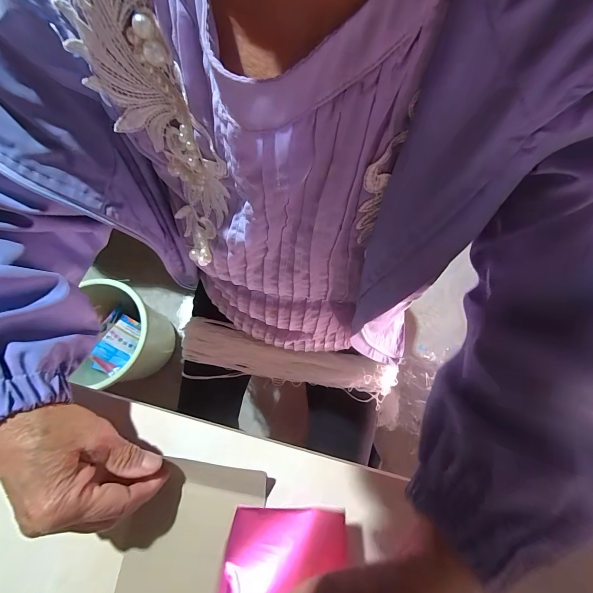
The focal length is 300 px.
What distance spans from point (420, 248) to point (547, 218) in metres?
0.081

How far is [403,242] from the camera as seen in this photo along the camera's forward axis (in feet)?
0.607

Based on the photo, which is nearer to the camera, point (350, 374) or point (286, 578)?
point (286, 578)

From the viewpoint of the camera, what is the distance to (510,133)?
13.7 centimetres

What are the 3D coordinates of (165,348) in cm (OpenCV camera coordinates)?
(-46.3, 18.3, 108.9)

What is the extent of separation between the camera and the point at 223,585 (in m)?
0.200

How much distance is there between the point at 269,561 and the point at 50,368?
215mm

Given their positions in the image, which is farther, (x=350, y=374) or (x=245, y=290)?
(x=350, y=374)

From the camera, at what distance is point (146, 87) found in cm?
18.1

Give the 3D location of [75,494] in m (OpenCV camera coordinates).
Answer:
(-0.149, 0.134, 0.211)

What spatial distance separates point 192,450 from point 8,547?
17.1 cm

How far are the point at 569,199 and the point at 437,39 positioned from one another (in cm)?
11.4

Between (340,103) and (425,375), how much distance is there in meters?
1.071

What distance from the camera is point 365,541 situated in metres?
0.262

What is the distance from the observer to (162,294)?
1197 millimetres

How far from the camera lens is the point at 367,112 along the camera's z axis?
14.3 centimetres

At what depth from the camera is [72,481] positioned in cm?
21.6

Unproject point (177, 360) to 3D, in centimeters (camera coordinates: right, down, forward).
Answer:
(-44.4, 24.1, 115.6)

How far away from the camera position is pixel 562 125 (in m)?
0.133

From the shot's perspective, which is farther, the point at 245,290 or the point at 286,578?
the point at 245,290

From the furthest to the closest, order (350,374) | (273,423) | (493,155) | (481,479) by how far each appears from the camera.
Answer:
(273,423)
(350,374)
(481,479)
(493,155)

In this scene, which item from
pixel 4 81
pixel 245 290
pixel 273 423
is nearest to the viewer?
pixel 4 81
